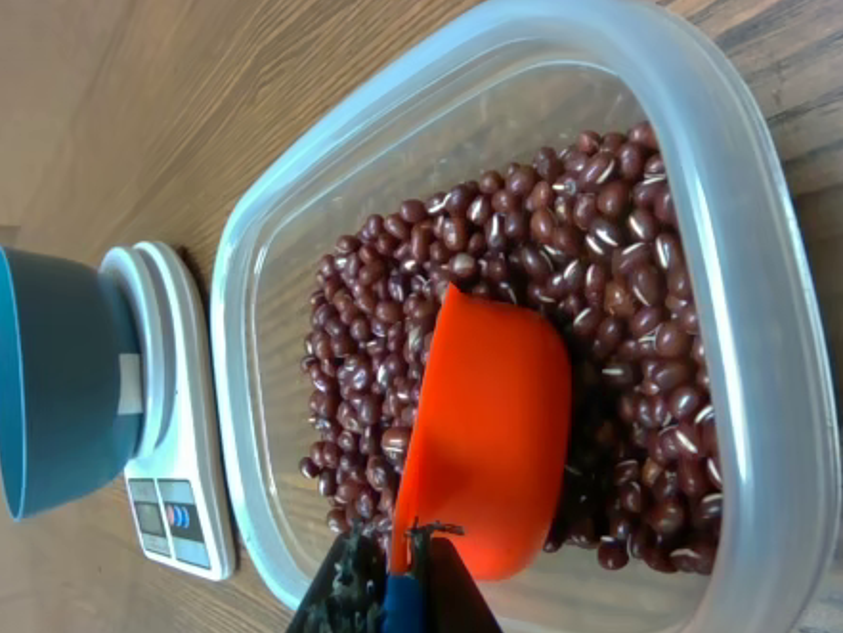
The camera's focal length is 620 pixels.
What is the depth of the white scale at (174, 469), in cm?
40.1
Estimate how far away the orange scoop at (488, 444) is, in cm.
12.7
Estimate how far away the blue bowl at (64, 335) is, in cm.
36.4
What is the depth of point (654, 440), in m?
0.122
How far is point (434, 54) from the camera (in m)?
0.109
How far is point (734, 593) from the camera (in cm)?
7.6
